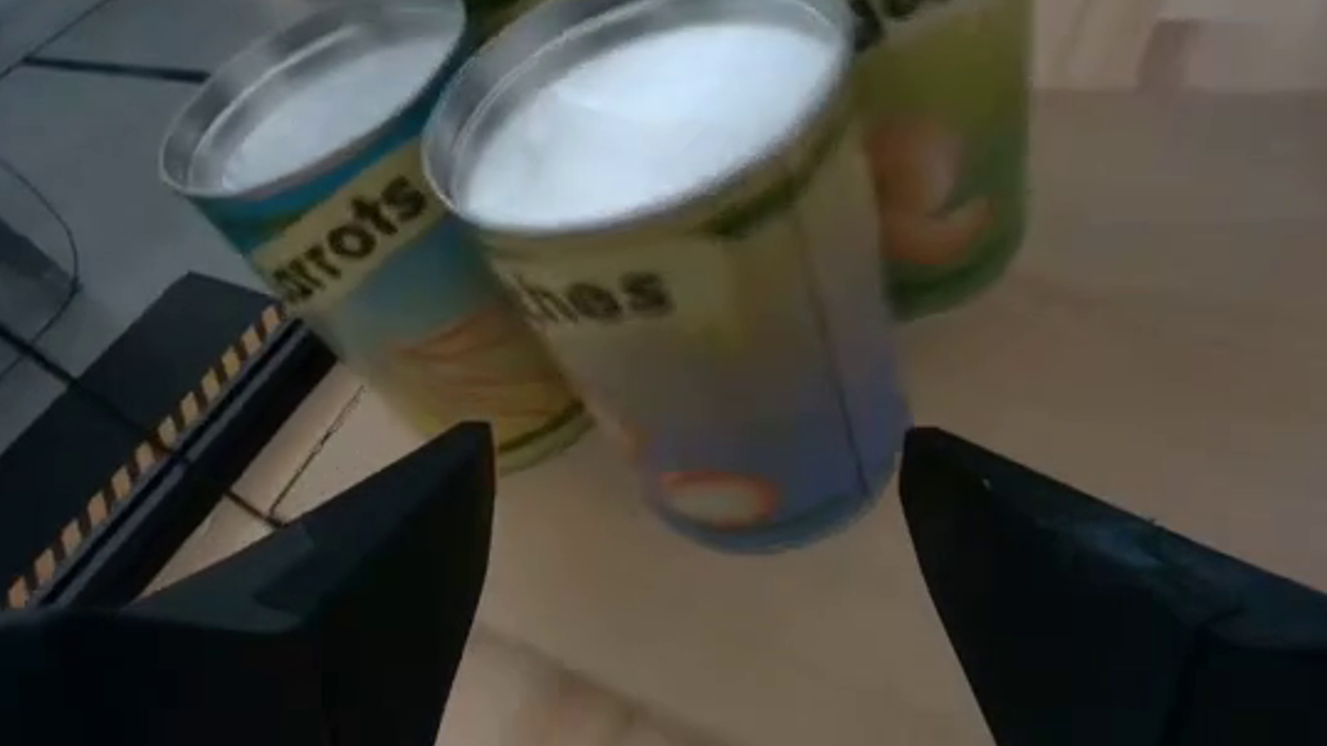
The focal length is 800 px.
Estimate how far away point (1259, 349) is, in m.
0.161
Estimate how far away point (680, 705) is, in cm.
15.4
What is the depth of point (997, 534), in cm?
8.4
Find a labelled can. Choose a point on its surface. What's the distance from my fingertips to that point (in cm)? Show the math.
Where the fingertips would meet: pixel (717, 471), depth: about 11.0 cm
Labelled can: pixel (287, 154), depth: about 14.6 cm
Ahead = object depth - fingertip depth = 14.6 - 11.0 = 3.6 cm
Right of the fingertips: about -7.5 cm
Down from the fingertips: about -5.2 cm
Straight-line distance = sqrt(ahead^2 + right^2 + down^2) = sqrt(3.6^2 + (-7.5)^2 + (-5.2)^2) = 9.8 cm
